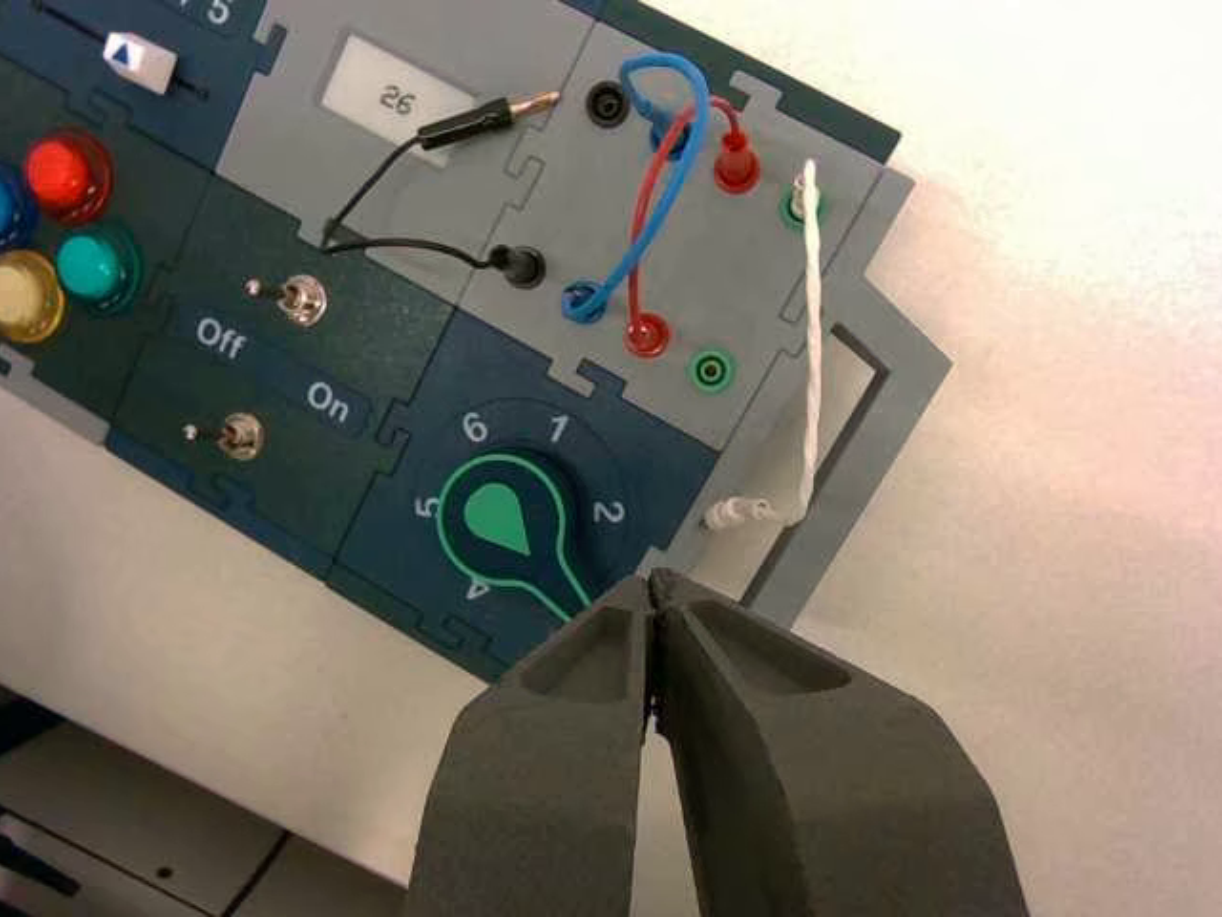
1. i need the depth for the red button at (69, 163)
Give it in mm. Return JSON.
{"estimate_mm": 283}
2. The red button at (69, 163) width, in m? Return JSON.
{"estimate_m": 0.028}
